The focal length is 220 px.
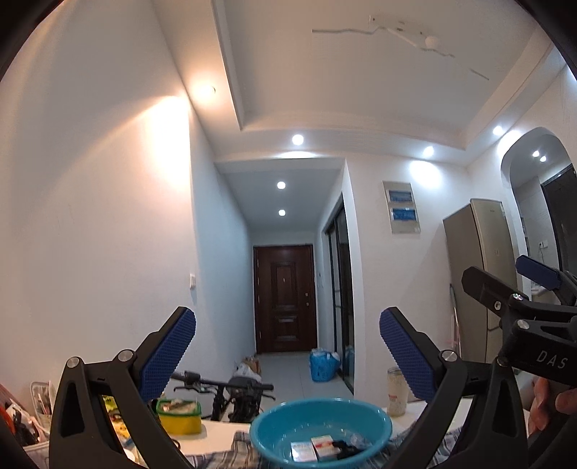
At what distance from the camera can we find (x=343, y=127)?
1.67 metres

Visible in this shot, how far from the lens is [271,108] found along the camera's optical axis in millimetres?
1617

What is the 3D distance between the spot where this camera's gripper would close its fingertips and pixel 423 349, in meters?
0.08

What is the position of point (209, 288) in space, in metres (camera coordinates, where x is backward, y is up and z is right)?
(-1.773, -0.381, -0.671)

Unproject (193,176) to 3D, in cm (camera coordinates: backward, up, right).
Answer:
(-147.4, 49.6, -69.6)

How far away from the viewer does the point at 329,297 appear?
3.47 m

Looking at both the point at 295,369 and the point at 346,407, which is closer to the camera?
the point at 346,407

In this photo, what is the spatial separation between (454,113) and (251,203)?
2.83 m

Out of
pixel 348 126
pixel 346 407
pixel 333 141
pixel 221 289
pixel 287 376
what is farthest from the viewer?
pixel 287 376

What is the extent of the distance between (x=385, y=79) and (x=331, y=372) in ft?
10.56

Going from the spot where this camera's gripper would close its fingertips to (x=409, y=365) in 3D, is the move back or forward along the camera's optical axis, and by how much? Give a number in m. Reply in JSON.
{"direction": "back", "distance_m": 0.056}

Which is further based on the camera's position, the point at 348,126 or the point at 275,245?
the point at 275,245

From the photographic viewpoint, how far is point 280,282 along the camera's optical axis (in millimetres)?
4333

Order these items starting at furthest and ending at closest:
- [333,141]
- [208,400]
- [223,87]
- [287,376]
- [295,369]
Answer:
1. [295,369]
2. [287,376]
3. [333,141]
4. [208,400]
5. [223,87]

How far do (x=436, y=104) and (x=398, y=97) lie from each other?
0.42 metres

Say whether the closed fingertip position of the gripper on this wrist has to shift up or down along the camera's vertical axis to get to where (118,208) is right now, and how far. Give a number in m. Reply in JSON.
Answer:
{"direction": "up", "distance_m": 0.172}

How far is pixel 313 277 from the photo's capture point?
4363mm

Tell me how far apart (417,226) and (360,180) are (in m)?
0.69

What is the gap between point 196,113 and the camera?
4.532 ft

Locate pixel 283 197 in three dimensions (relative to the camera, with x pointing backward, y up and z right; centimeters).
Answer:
(-294.5, 62.7, -7.1)

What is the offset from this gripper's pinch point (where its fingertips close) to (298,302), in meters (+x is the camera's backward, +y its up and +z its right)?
(-4.118, -1.115, 0.187)

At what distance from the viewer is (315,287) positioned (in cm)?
432.4

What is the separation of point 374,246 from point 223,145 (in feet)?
5.25

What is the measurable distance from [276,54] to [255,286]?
3891 mm

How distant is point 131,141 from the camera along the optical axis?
697mm

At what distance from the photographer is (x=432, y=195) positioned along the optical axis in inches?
74.07
